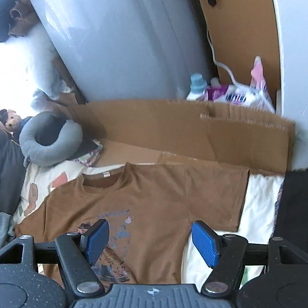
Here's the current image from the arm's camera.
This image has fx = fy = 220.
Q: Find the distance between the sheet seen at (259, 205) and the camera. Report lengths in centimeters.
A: 51.7 centimeters
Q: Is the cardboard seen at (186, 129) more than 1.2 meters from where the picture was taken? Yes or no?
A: no
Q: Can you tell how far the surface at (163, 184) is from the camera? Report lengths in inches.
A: 27.0 inches
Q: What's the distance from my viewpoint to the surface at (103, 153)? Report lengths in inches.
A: 37.5 inches
